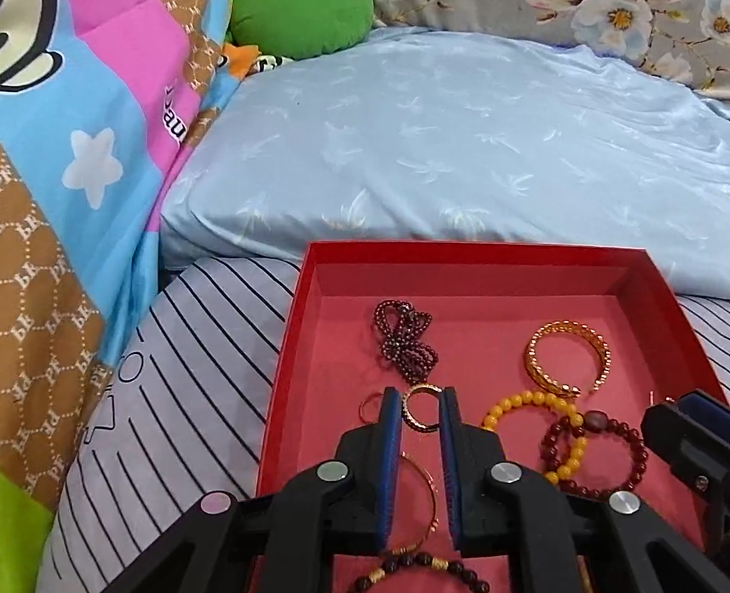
depth check: the gold cuff at [568, 358] vs the green cushion at [303, 7], which is farther
the green cushion

Compare the depth of the pale blue pillow at [481, 141] and the red tray at [288, 366]. Which is farther?
the pale blue pillow

Which one is closer to the lens, the spot at [342, 277] or the spot at [252, 218], in this image?
the spot at [342, 277]

Along the viewing direction, how far away is the spot at [548, 333]? (in inches)
9.3 in

